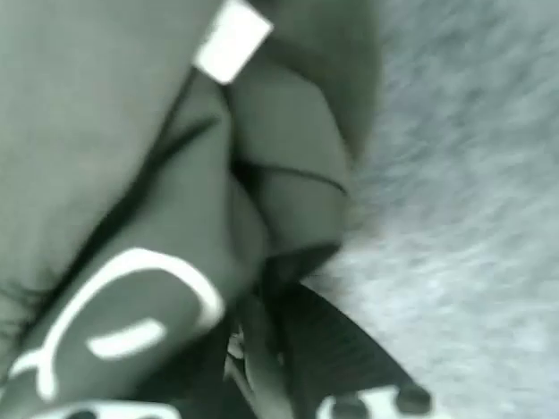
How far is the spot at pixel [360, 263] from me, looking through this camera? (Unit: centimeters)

13.3 centimetres, roughly.

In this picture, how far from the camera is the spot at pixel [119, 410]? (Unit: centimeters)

Depth: 7.1 centimetres.

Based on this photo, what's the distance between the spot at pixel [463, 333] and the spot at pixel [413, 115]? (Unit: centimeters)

About 8.1 centimetres apart.

